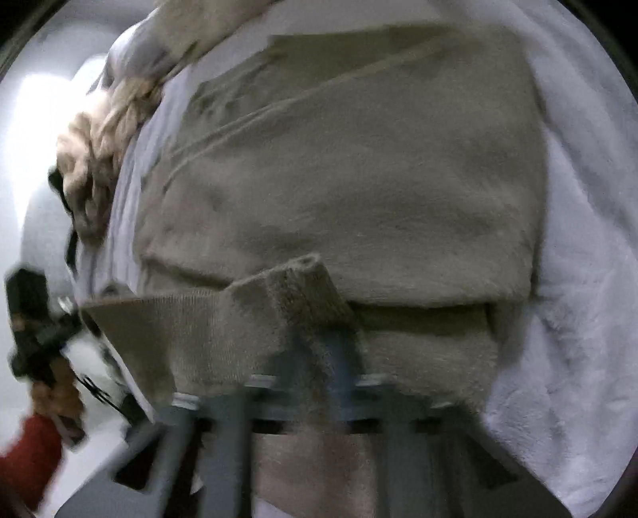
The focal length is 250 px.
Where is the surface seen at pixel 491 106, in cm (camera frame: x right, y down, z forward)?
(8.3, -7.7, 7.4)

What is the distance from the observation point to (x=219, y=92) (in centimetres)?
18.9

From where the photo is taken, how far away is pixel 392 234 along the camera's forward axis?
10.4 cm

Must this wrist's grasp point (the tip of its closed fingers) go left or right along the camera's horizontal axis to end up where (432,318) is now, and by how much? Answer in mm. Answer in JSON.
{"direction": "right", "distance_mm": 50}

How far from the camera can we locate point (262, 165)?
0.15 m

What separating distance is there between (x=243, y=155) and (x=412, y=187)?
121 millimetres

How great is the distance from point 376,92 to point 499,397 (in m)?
0.16

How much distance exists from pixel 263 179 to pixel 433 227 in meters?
0.10

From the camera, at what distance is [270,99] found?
149 millimetres

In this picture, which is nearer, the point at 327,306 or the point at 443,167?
the point at 443,167

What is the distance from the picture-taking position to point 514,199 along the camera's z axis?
73mm

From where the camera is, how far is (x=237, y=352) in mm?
139

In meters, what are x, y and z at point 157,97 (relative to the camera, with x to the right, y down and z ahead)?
(-0.358, -0.390, 0.370)

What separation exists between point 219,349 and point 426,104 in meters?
0.18

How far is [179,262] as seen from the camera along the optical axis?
0.19 meters

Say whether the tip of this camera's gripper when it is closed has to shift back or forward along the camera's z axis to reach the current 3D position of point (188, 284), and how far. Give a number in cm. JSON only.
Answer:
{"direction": "forward", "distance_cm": 6.4}

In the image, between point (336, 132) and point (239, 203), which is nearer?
point (336, 132)

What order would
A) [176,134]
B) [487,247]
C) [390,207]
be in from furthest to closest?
[176,134] → [390,207] → [487,247]

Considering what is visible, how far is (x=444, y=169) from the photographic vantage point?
0.09m

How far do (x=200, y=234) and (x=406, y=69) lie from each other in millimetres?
184

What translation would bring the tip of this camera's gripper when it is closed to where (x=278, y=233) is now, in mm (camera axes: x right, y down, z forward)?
(-21, -57, 7)

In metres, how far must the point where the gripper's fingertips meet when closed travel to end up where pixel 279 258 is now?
0.05

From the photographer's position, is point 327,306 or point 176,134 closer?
point 327,306

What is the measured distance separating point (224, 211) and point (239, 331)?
8.4 cm

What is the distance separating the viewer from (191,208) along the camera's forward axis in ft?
0.63

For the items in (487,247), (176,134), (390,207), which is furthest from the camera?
(176,134)

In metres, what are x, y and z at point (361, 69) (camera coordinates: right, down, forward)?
(0.028, -0.121, 0.111)
